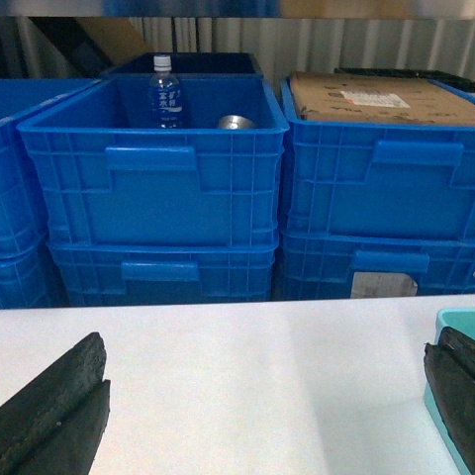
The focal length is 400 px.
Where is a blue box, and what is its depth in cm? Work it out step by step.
Pixel: (125, 182)
Opposite edges: (33, 160), (279, 160)
Size in pixels = 279 - 33 = 246 px
Actual size ≈ 28.8 cm
Depth = focal length * actual size / size in pixels = 400 * 28.8 / 246 = 46.8 cm
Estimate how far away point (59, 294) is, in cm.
58.9
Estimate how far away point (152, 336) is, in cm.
46.2
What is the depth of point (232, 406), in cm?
38.1
